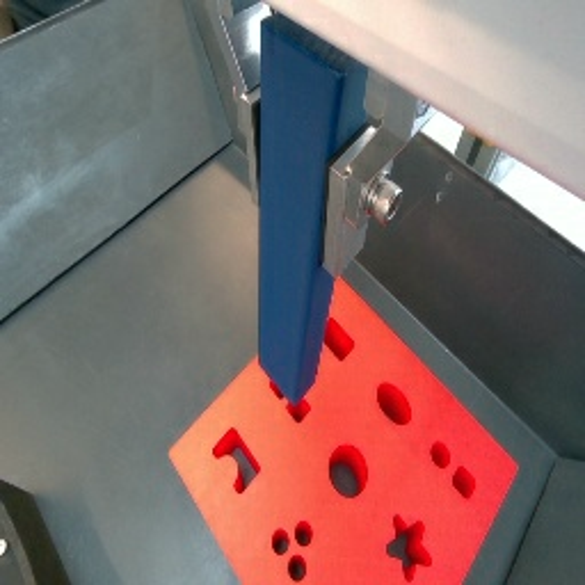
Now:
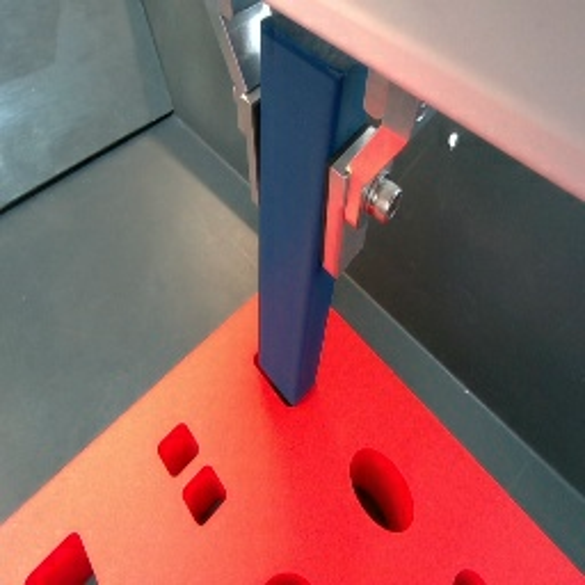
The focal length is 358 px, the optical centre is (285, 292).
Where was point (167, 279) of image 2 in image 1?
[246, 277]
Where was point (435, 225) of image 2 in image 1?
[427, 246]
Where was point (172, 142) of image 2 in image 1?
[234, 168]
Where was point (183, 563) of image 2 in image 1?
[291, 440]
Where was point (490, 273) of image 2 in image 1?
[460, 278]
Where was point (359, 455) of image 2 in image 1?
[381, 386]
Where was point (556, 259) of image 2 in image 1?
[497, 273]
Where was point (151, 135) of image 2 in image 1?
[217, 162]
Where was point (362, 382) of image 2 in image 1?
[382, 346]
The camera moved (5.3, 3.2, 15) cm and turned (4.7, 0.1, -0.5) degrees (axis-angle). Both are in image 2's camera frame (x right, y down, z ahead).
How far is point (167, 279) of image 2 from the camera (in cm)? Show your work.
Match in image 1: (246, 277)
Lens distortion: small
With the camera's turn undone = (246, 277) rotated by (-4.7, -0.1, 0.5) degrees = (245, 306)
Parallax in x = 245 - 167 = 78 px
Pixels from centre = 245 - 285 = -40 px
Depth = (focal length × move right - pixels from centre × move ahead) / parallax = (358 × 5.3 - (-40) × 15) / 78 = (1897.4 - (-600)) / 78 = 2497.4 / 78 = 32.0 cm
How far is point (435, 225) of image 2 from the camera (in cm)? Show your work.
Match in image 1: (427, 246)
Lens distortion: small, but non-square pixels can throw off triangulation
Estimated depth ≈ 25.8 cm
